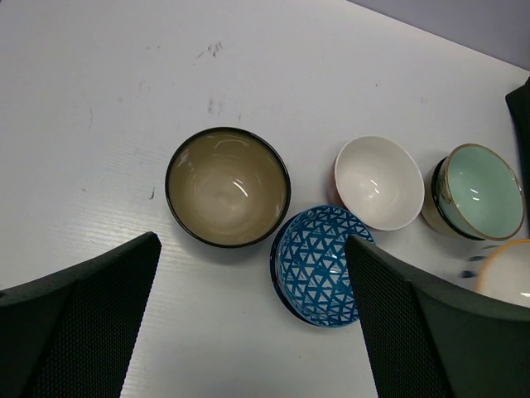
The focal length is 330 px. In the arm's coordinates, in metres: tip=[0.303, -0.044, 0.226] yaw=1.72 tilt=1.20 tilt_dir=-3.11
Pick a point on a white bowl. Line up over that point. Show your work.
White bowl: pixel (378, 177)
Going straight down, the gripper lands at: (203, 275)
Error right in the image ≈ 0.211 m
Error up in the image ≈ 0.127 m
Image right, in the arm's axes = (cos(yaw), sin(yaw)) = (cos(1.72), sin(1.72)) = (-0.149, 0.989)
Image up, in the arm's axes = (-sin(yaw), cos(yaw)) = (-0.989, -0.149)
Move = error right × image right + error up × image up = 0.211 × (-0.149, 0.989) + 0.127 × (-0.989, -0.149) = (-0.157, 0.190) m
Target = tip + move = (0.303, -0.044) + (-0.157, 0.190) = (0.146, 0.146) m
Distance to move = √((-0.157)² + 0.190²) = 0.246 m
Lined up before the move (within 0.02 m)? 0.246 ≥ 0.02, so no
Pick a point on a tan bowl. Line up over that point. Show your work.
Tan bowl: pixel (227, 178)
Going straight down, the gripper lands at: (203, 275)
Error right in the image ≈ 0.018 m
Error up in the image ≈ 0.105 m
Image right, in the arm's axes = (cos(yaw), sin(yaw)) = (cos(1.72), sin(1.72)) = (-0.149, 0.989)
Image up, in the arm's axes = (-sin(yaw), cos(yaw)) = (-0.989, -0.149)
Move = error right × image right + error up × image up = 0.018 × (-0.149, 0.989) + 0.105 × (-0.989, -0.149) = (-0.107, 0.002) m
Target = tip + move = (0.303, -0.044) + (-0.107, 0.002) = (0.196, -0.042) m
Distance to move = √((-0.107)² + 0.002²) = 0.107 m
Lined up before the move (within 0.02 m)? 0.107 ≥ 0.02, so no
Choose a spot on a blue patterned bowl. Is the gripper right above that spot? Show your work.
Blue patterned bowl: pixel (308, 259)
Going straight down, the gripper lands at: (203, 275)
Error right in the image ≈ 0.113 m
Error up in the image ≈ 0.019 m
Image right, in the arm's axes = (cos(yaw), sin(yaw)) = (cos(1.72), sin(1.72)) = (-0.149, 0.989)
Image up, in the arm's axes = (-sin(yaw), cos(yaw)) = (-0.989, -0.149)
Move = error right × image right + error up × image up = 0.113 × (-0.149, 0.989) + 0.019 × (-0.989, -0.149) = (-0.036, 0.109) m
Target = tip + move = (0.303, -0.044) + (-0.036, 0.109) = (0.267, 0.065) m
Distance to move = √((-0.036)² + 0.109²) = 0.115 m
Lined up (within 0.02 m)? 0.115 ≥ 0.02, so no
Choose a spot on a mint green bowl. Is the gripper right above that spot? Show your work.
Mint green bowl: pixel (479, 194)
Going straight down, the gripper lands at: (203, 275)
Error right in the image ≈ 0.347 m
Error up in the image ≈ 0.111 m
Image right, in the arm's axes = (cos(yaw), sin(yaw)) = (cos(1.72), sin(1.72)) = (-0.149, 0.989)
Image up, in the arm's axes = (-sin(yaw), cos(yaw)) = (-0.989, -0.149)
Move = error right × image right + error up × image up = 0.347 × (-0.149, 0.989) + 0.111 × (-0.989, -0.149) = (-0.161, 0.327) m
Target = tip + move = (0.303, -0.044) + (-0.161, 0.327) = (0.142, 0.283) m
Distance to move = √((-0.161)² + 0.327²) = 0.364 m
Lined up (within 0.02 m)? 0.364 ≥ 0.02, so no
